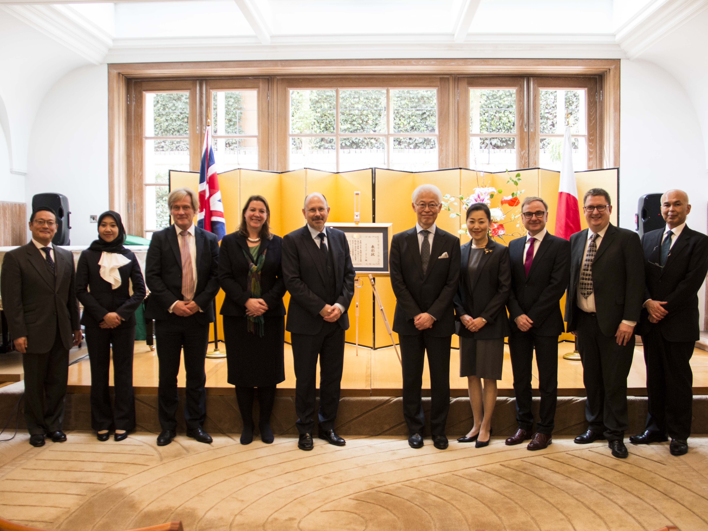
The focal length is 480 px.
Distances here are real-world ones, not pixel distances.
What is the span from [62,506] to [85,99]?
216 inches

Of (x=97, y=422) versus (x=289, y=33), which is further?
(x=289, y=33)

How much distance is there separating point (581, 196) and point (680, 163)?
177cm

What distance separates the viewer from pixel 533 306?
10.3ft

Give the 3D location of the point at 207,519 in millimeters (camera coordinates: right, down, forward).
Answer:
(-725, 1259, 2394)

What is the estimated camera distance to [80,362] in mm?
4573

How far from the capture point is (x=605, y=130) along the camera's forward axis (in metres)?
6.28

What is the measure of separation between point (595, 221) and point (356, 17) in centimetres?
441

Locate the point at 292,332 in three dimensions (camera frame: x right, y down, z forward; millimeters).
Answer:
(-408, 448, 3235)

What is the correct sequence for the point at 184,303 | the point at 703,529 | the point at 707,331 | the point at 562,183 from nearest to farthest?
the point at 703,529
the point at 184,303
the point at 562,183
the point at 707,331

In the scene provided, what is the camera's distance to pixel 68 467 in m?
2.97

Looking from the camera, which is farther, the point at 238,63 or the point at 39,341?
the point at 238,63

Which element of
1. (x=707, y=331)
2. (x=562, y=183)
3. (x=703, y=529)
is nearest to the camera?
(x=703, y=529)

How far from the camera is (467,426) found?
137 inches

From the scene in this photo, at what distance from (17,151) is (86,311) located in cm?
416

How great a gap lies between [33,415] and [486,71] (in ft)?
20.0

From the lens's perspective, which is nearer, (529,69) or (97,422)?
(97,422)

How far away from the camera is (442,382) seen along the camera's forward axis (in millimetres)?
3188

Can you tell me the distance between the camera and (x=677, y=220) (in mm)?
3110

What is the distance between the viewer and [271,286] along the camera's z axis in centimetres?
329

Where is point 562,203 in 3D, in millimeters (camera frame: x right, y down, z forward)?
(2151, -638, 4963)

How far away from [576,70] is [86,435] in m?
6.66

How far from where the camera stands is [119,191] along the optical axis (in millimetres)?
6406
